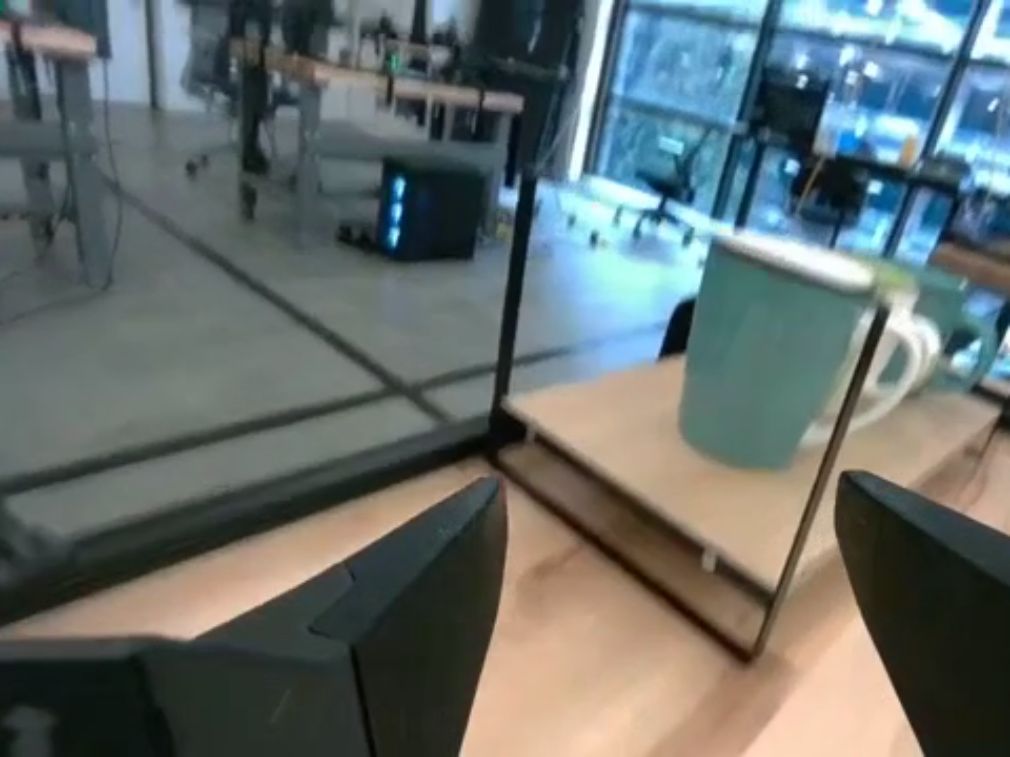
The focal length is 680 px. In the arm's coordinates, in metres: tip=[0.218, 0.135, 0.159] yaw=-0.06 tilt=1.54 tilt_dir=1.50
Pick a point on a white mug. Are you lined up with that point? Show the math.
White mug: pixel (918, 352)
Where the gripper would land if lowered vertically: below the image
Offset right in the image ~ 0.166 m
Offset up in the image ~ 0.250 m
Image right, in the arm's axes = (cos(yaw), sin(yaw)) = (cos(-0.06), sin(-0.06)) = (0.998, -0.060)
Image up, in the arm's axes = (-sin(yaw), cos(yaw)) = (0.060, 0.998)
Move = offset right * image right + offset up * image up = 0.166 * (0.998, -0.060) + 0.250 * (0.060, 0.998) = (0.181, 0.240) m
New position = tip + move = (0.218, 0.135) + (0.181, 0.240) = (0.399, 0.375) m
Length of the move = sqrt(0.181**2 + 0.240**2) = 0.301 m
Lined up (within 0.02 m)? 0.301 >= 0.02, so no
